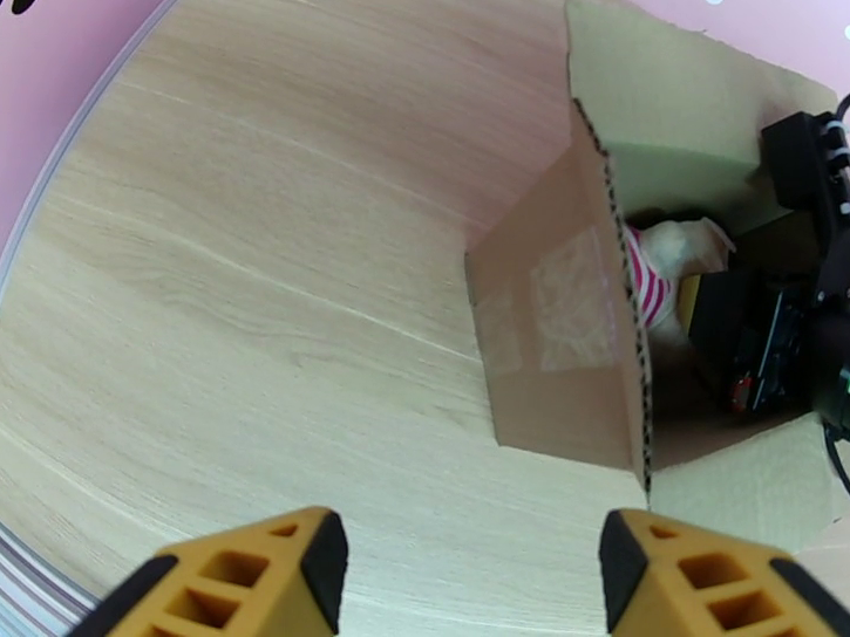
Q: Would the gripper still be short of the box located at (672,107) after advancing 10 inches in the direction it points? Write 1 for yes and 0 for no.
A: 0
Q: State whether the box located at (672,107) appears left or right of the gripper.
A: right
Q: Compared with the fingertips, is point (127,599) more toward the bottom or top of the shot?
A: bottom
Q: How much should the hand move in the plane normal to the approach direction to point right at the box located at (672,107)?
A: right: 3.5 inches and up: 2.6 inches
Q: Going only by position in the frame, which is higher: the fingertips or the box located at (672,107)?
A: the box located at (672,107)
